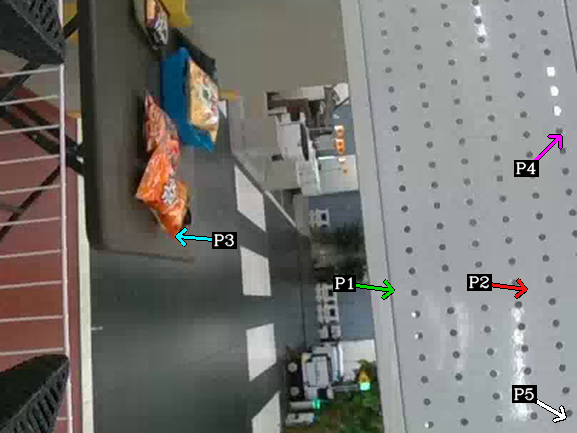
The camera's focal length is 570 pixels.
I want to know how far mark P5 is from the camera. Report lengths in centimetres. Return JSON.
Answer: {"estimate_cm": 40.0}
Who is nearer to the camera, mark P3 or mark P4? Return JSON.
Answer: {"estimate": "mark P4"}
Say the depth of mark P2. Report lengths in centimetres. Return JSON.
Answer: {"estimate_cm": 41.5}
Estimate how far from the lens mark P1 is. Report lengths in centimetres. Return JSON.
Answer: {"estimate_cm": 42.4}
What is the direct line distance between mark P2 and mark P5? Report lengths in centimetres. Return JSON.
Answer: {"estimate_cm": 9.4}
